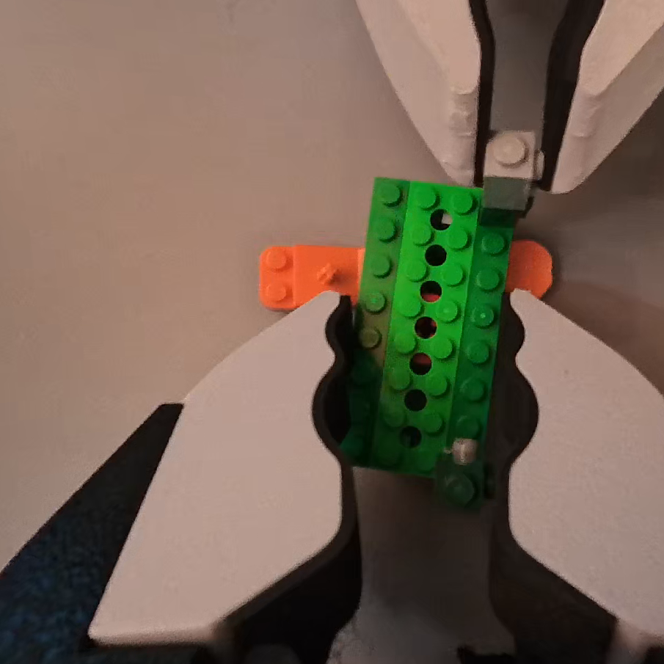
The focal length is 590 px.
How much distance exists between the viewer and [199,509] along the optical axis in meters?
0.079

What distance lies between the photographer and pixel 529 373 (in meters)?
0.096

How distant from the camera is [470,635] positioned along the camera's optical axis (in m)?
0.140

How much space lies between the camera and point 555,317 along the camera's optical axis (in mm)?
110

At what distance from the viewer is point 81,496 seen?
0.084 metres

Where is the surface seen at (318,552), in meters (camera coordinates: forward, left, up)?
(0.071, 0.001, -0.026)

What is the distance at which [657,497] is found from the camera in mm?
72

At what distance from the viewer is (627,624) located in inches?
2.29

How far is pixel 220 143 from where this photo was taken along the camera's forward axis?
173 mm

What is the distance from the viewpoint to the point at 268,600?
0.218 feet
